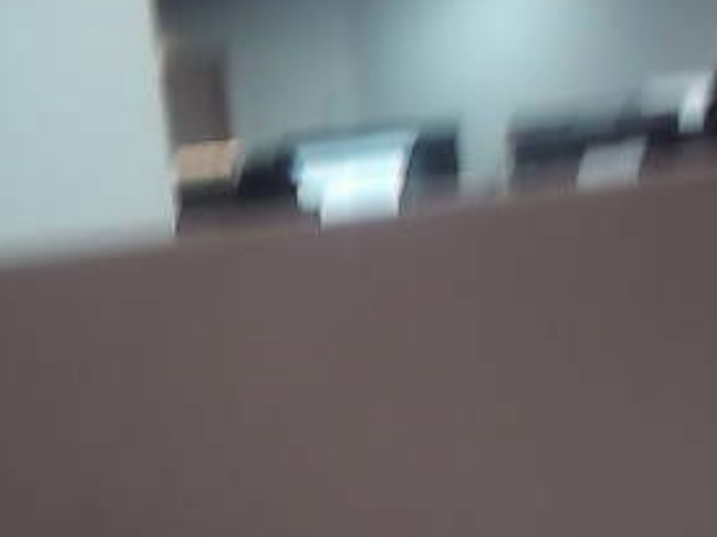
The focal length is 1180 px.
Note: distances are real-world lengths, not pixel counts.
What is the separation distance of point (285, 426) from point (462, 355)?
12.5 cm

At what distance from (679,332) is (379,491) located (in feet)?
0.699

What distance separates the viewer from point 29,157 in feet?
6.632

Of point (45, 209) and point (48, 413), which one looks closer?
point (48, 413)

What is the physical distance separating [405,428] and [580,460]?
111 millimetres

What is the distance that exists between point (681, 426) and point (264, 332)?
26.8 centimetres

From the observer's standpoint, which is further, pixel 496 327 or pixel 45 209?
pixel 45 209

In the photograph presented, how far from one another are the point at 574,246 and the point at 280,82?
12.083ft

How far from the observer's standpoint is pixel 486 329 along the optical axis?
758 mm

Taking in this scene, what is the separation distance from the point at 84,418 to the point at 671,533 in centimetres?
38.8

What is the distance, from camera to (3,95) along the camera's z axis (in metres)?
2.015

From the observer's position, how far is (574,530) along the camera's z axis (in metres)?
0.769

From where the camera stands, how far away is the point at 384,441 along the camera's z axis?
0.771m

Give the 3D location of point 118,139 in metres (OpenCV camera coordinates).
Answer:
(-0.415, -0.224, 2.036)

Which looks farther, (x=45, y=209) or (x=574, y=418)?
(x=45, y=209)

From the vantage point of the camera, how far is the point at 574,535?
0.769 metres

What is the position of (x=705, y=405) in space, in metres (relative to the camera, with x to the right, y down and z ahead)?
(0.214, 0.085, 0.754)

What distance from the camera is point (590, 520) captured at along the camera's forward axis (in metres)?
0.767

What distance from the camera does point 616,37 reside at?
13.907 feet

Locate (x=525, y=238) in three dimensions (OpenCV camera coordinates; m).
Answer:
(0.103, -0.018, 0.749)

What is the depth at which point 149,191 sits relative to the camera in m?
2.042
